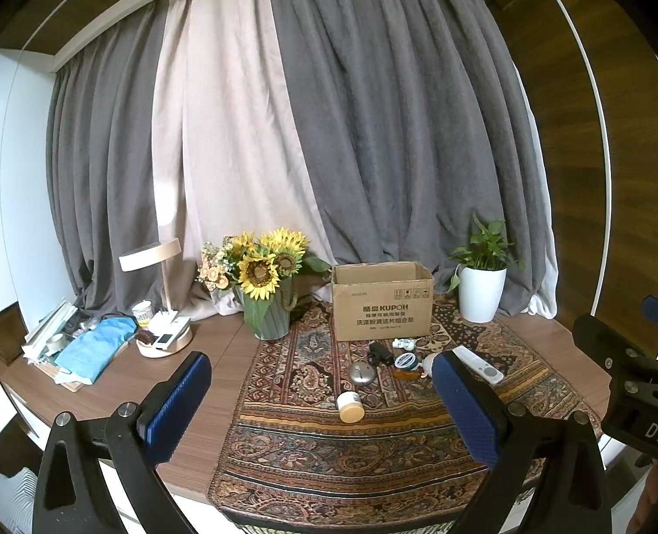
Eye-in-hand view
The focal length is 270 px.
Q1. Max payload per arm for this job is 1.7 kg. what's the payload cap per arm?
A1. 1.7 kg

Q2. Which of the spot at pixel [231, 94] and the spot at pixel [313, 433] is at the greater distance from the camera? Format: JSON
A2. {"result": "spot at pixel [231, 94]"}

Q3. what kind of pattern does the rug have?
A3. It has an ornate, traditional-style pattern with bordered bands in reds, browns and dark tones.

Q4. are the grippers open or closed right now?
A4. Both look open

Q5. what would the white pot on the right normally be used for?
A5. It's for holding a growing plant.

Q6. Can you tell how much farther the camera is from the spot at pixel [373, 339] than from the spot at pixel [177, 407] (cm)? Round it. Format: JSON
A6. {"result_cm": 54}

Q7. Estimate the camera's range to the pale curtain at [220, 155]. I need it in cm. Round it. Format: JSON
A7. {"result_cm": 65}

